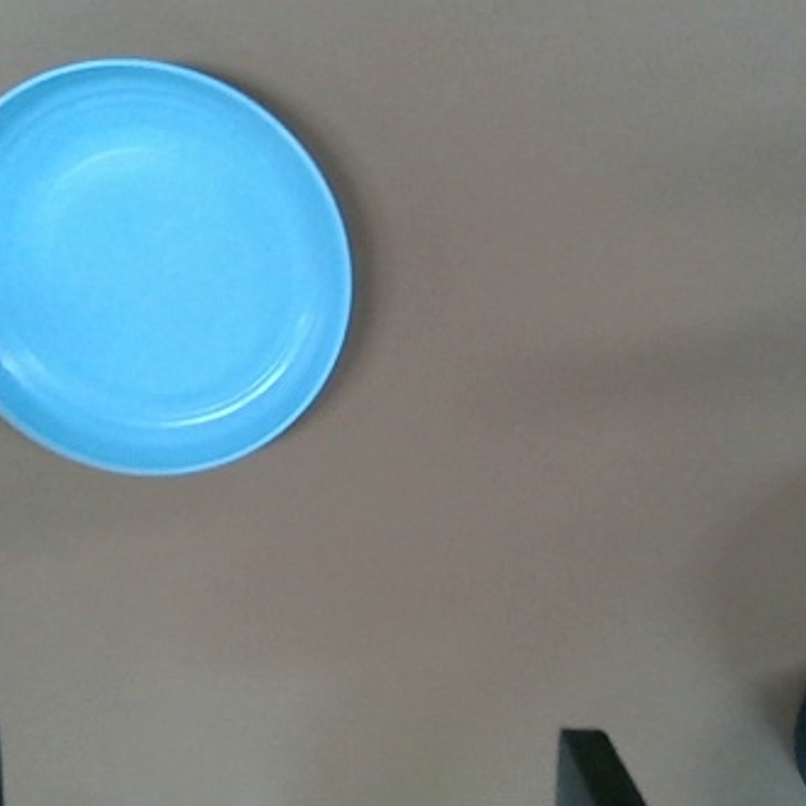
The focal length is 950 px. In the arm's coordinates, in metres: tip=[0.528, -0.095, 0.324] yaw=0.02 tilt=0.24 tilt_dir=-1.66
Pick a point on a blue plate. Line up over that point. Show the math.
Blue plate: pixel (140, 265)
Going straight down, the gripper lands at: (337, 308)
Error right in the picture: about -0.095 m
Error up in the picture: about 0.019 m
Picture right, in the arm's axes = (cos(yaw), sin(yaw)) = (cos(0.02), sin(0.02)) = (1.000, 0.020)
Picture up, in the arm's axes = (-sin(yaw), cos(yaw)) = (-0.020, 1.000)
Move = error right * picture right + error up * picture up = -0.095 * (1.000, 0.020) + 0.019 * (-0.020, 1.000) = (-0.095, 0.017) m
Target = tip + move = (0.528, -0.095) + (-0.095, 0.017) = (0.433, -0.078) m
Distance to move = sqrt((-0.095)^2 + 0.017^2) = 0.097 m
Lined up to begin with (within 0.02 m)? 0.097 >= 0.02, so no
